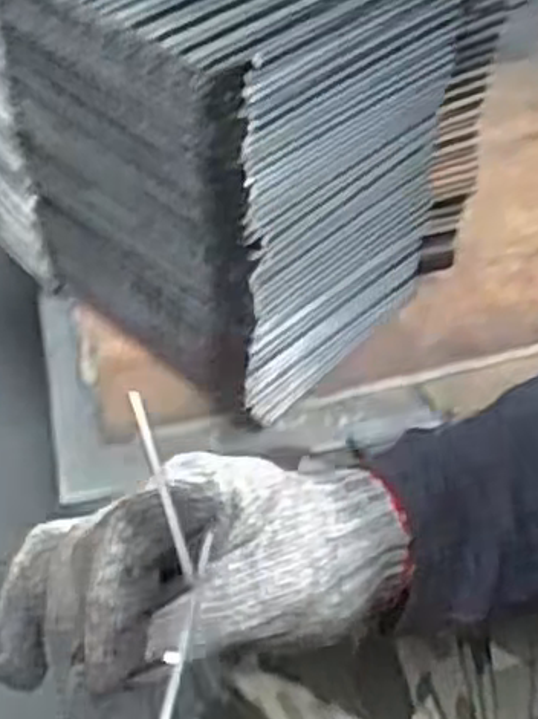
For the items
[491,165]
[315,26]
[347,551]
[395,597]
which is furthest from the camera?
[491,165]

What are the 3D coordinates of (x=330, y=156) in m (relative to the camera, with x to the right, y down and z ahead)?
(0.037, -0.121, 0.593)

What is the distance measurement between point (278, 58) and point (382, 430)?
30.1cm

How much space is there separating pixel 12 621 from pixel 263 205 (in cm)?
28.1

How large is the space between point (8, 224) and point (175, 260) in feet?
0.662

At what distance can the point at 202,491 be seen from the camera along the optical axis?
0.368 metres

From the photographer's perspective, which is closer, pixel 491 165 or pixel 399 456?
pixel 399 456

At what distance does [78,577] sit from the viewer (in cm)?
35.5

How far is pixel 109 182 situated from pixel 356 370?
0.229 meters

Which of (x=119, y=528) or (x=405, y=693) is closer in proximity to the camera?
(x=119, y=528)

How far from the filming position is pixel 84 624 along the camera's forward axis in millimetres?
327

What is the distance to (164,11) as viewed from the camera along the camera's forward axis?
1.836ft

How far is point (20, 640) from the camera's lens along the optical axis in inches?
14.26

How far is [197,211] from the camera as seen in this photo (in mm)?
588

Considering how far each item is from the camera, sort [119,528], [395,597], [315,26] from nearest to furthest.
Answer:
[119,528] < [395,597] < [315,26]

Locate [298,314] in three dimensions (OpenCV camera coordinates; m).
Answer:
(0.020, -0.030, 0.665)

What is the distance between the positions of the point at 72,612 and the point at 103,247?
383 mm

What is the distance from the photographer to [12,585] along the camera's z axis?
0.376 metres

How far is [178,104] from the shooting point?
0.537m

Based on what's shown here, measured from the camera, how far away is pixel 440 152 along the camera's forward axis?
68.5 cm

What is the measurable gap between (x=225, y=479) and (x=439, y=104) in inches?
14.54

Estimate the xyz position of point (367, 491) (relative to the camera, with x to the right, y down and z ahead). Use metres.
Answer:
(0.041, 0.055, 0.416)

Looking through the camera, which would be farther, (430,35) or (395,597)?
(430,35)
